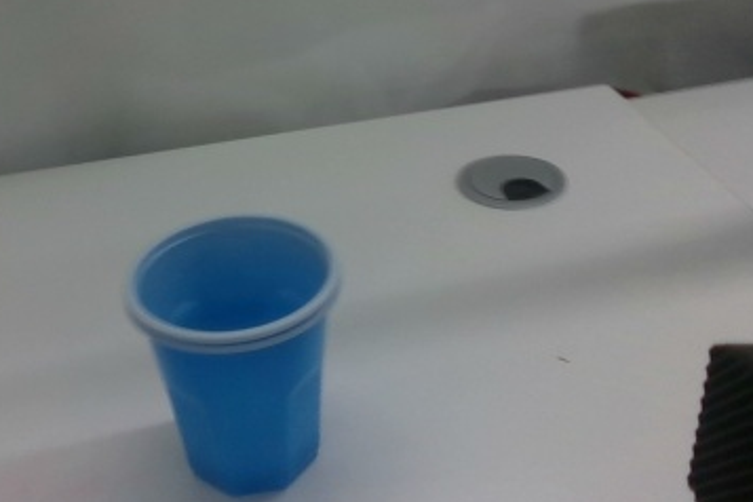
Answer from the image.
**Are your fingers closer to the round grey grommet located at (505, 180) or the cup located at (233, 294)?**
cup

